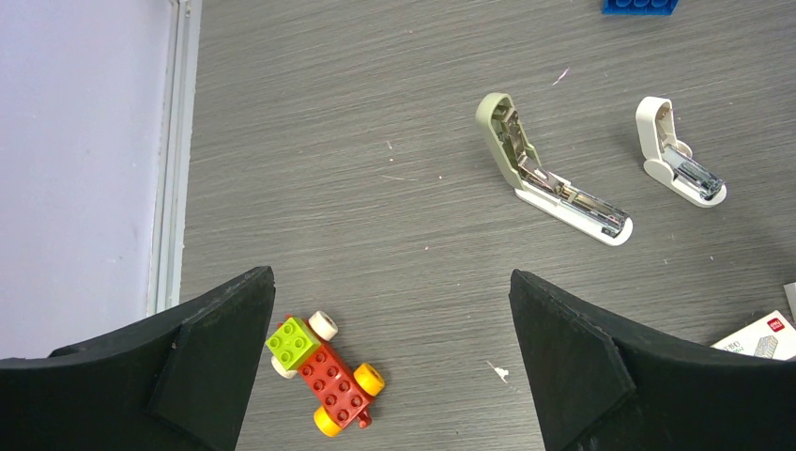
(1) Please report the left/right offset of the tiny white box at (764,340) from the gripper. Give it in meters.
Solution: right by 0.271m
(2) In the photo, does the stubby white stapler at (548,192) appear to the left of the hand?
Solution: no
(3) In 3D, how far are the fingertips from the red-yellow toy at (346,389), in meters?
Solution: 0.221m
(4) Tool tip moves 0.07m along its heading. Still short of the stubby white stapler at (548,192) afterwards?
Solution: yes
